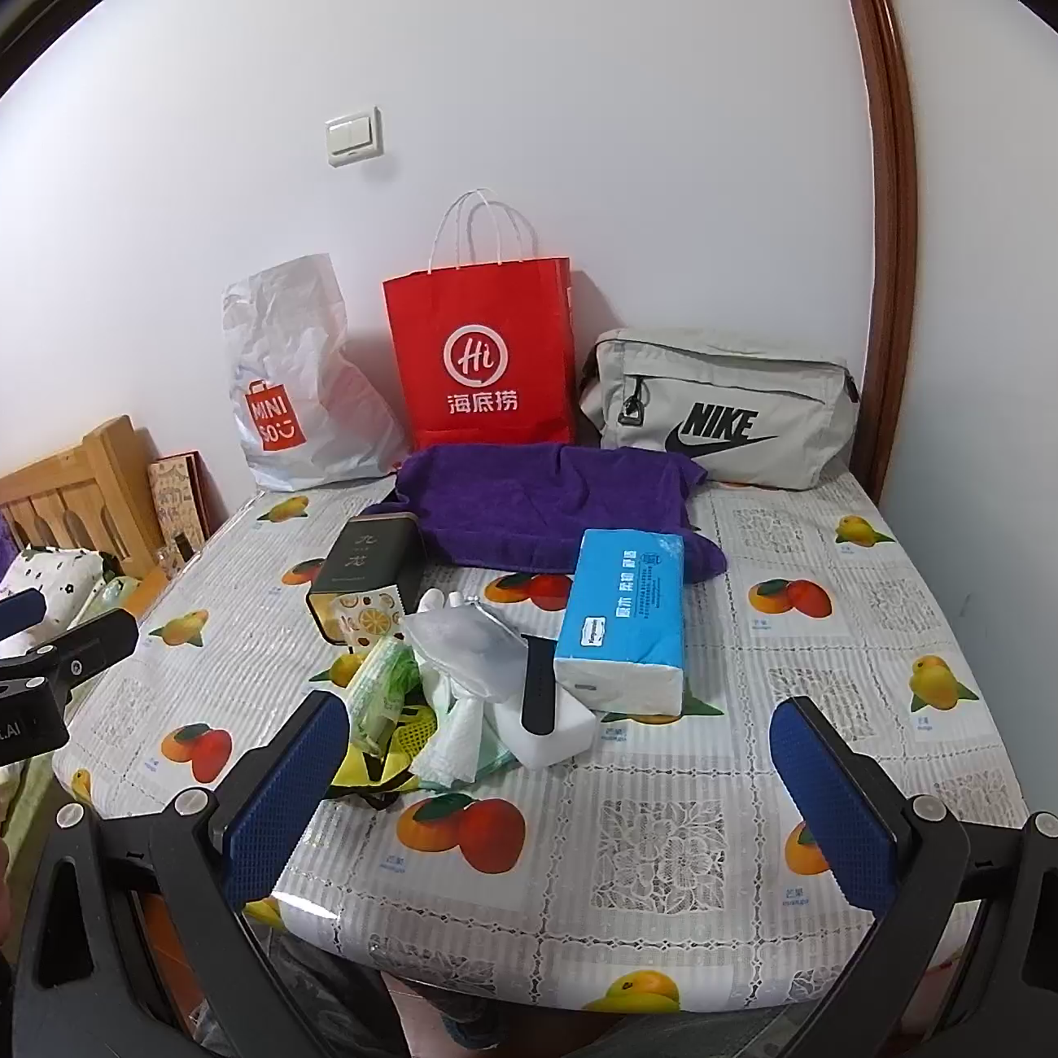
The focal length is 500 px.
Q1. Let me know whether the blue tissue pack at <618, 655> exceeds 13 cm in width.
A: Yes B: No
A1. B

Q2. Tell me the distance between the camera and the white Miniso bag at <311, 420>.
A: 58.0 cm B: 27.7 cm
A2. A

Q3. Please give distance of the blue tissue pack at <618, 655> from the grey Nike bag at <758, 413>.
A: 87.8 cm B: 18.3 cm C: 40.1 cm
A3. C

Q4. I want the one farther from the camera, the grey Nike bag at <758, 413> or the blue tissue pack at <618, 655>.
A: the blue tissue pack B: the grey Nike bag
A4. B

